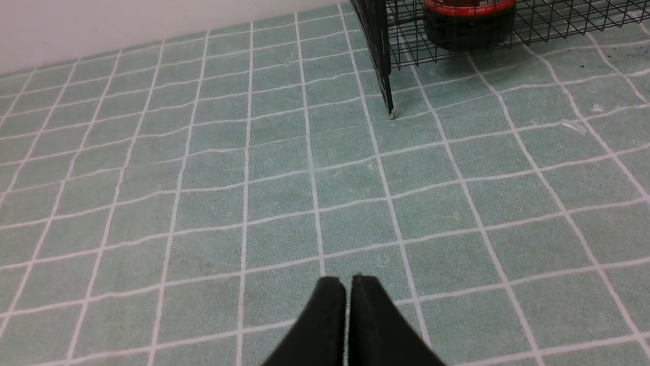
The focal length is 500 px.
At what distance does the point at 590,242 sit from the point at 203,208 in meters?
0.24

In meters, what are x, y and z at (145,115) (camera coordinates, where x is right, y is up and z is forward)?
(-0.158, 0.060, 0.448)

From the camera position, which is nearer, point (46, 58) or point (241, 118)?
point (241, 118)

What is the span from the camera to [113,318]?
0.29 meters

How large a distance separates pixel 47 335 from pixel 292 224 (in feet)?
0.50

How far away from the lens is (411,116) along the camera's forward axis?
1.244 feet

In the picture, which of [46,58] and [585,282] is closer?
[585,282]

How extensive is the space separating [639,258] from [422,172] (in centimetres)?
13.3

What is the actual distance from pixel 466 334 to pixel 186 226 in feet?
0.62

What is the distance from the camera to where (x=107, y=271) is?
31.5 cm

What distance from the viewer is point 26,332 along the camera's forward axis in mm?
291

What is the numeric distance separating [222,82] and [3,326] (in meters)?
0.26

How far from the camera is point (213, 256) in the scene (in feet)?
1.02

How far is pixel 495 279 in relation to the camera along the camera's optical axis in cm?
26.4

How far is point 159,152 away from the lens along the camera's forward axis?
40.1 cm

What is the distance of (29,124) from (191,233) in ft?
0.82

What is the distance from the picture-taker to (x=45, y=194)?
38.5cm

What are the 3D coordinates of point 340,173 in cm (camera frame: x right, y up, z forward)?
(1.1, 0.7, 34.7)

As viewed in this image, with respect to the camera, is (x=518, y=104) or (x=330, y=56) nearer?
(x=518, y=104)

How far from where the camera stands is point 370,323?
3.56 inches

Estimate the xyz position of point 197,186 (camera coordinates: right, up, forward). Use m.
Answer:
(-0.092, -0.002, 0.363)

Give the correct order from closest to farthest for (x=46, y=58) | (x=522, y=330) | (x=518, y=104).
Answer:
(x=522, y=330) < (x=518, y=104) < (x=46, y=58)

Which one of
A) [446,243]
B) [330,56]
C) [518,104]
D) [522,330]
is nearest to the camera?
[522,330]
